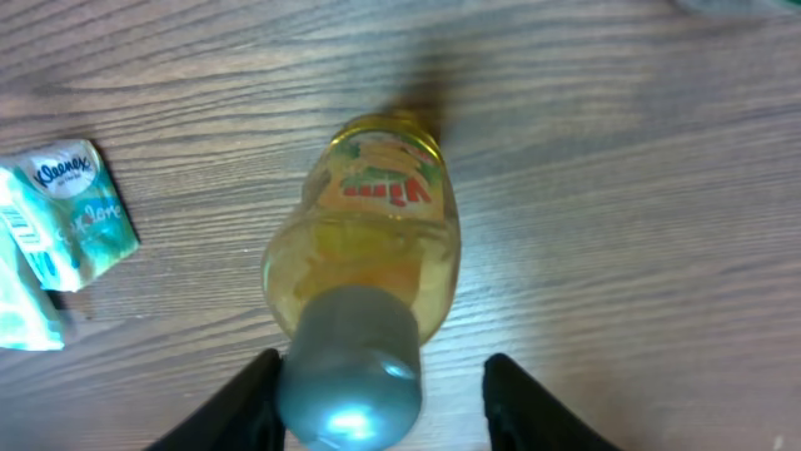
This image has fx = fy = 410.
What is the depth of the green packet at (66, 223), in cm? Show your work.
True span ~ 7.7 cm
Edge pixels: (33, 148), (92, 279)
Apparent span = sqrt((92 - 33)**2 + (279 - 148)**2) = 144 px
Depth = focal length * true span / apparent span = 410 * 7.7 / 144 = 21.9 cm
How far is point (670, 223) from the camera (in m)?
0.232
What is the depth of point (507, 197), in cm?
23.2
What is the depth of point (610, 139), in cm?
21.3
